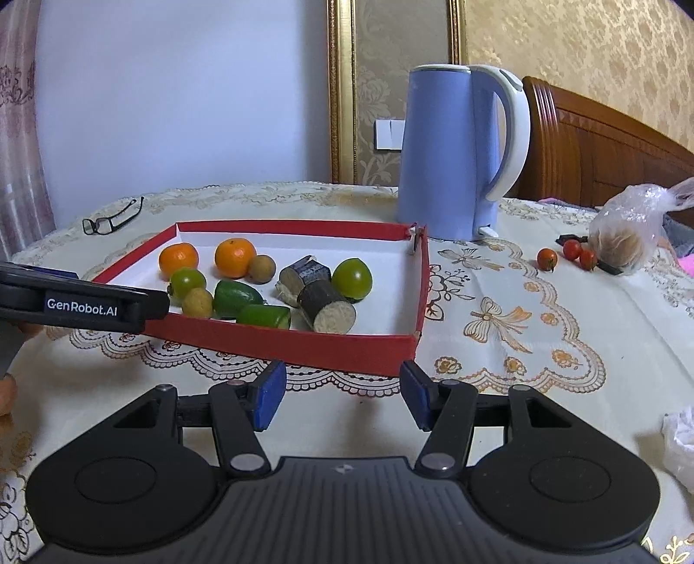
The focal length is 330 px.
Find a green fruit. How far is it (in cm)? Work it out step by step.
Position in the image: (352, 279)
Edge pixels: (339, 264), (368, 294)
Span in the image = √((368 - 339)² + (294 - 264)²) = 42 px
True span ≈ 3.4 cm
Depth = focal length × true span / span in the image = 330 × 3.4 / 42 = 26.7 cm
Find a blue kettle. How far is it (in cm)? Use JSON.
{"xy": [454, 173], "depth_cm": 36.3}
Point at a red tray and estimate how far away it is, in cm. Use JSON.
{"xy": [384, 336], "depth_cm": 18.5}
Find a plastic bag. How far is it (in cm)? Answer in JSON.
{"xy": [620, 249], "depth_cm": 29.6}
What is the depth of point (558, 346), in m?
0.216
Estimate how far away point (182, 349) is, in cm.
22.4
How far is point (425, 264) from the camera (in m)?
0.273
